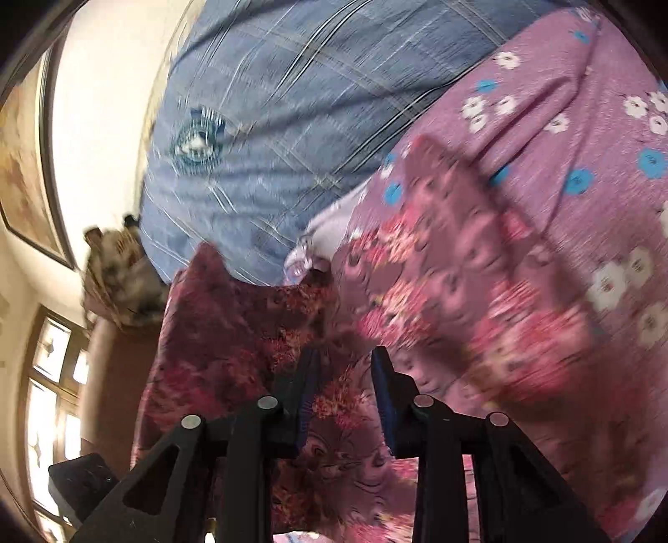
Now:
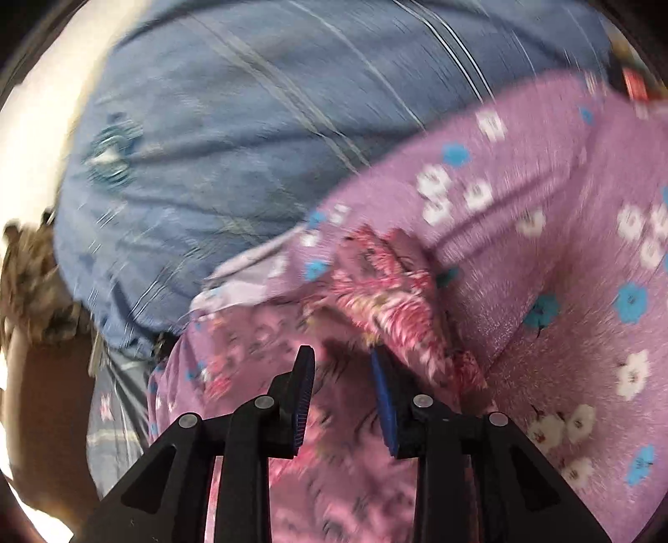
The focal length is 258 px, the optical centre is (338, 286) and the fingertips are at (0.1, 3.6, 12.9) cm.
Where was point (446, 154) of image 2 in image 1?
[479, 86]
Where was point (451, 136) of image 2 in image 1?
[481, 73]
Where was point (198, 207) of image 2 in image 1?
[287, 171]
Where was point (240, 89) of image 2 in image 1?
[307, 71]
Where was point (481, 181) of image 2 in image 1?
[507, 97]
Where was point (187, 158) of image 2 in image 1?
[271, 132]
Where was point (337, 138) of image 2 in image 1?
[395, 95]
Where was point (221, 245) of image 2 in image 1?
[312, 201]
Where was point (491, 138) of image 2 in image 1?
[510, 68]
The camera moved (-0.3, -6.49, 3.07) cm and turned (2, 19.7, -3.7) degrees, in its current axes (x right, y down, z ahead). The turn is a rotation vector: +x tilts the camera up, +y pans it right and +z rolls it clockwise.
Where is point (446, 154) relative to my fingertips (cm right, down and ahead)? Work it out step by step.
Same point in image 1: (479, 86)
Lens distortion: too large to triangulate
Depth ≈ 15.4 cm
Right of the camera ≈ 7.6 cm
Down from the camera ≈ -9.4 cm
Offset = (right, down, depth) - fingertips = (7.6, -9.4, 15.4) - (0.1, 3.6, 12.9) = (7.5, -13.0, 2.5) cm
Between the fingers? no
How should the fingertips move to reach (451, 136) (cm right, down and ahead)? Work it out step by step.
Same point in image 1: (481, 73)
Lens distortion: too large to triangulate
Depth ≈ 15.6 cm
Right of the camera ≈ 8.4 cm
Down from the camera ≈ -11.2 cm
Offset = (right, down, depth) - fingertips = (8.4, -11.2, 15.6) - (0.1, 3.6, 12.9) = (8.3, -14.8, 2.7) cm
Between the fingers? no
